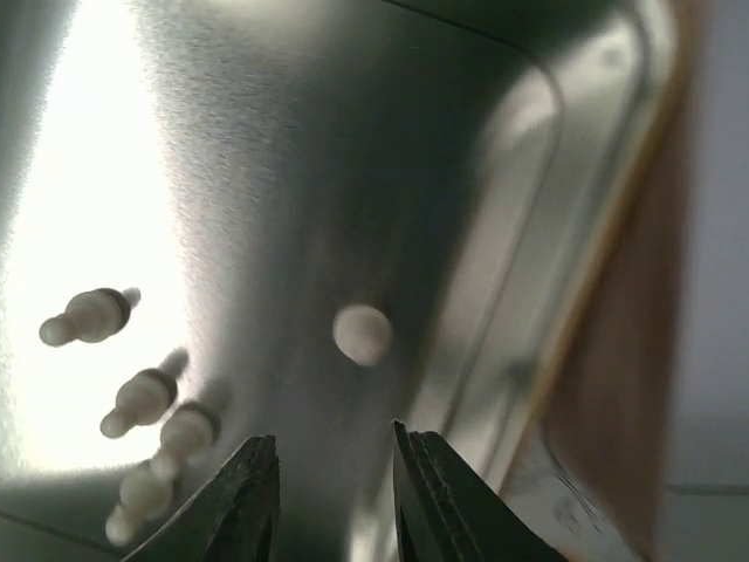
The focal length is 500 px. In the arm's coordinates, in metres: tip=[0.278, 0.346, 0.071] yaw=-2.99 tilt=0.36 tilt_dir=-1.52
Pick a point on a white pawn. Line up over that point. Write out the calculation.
White pawn: at (146, 395)
Going straight down, the gripper lands at: (342, 380)
Gap right in the image ≈ -0.059 m
Gap up in the image ≈ -0.004 m
Image right, in the arm's axes = (cos(yaw), sin(yaw)) = (cos(-2.99), sin(-2.99)) = (-0.989, -0.151)
Image up, in the arm's axes = (-sin(yaw), cos(yaw)) = (0.151, -0.989)
Move = gap right × image right + gap up × image up = -0.059 × (-0.989, -0.151) + (-0.004) × (0.151, -0.989) = (0.058, 0.013) m
New position = tip + move = (0.278, 0.346) + (0.058, 0.013) = (0.336, 0.359) m
Length of the move = √(0.058² + 0.013²) = 0.059 m
Already lined up (within 0.02 m)? 0.059 ≥ 0.02, so no
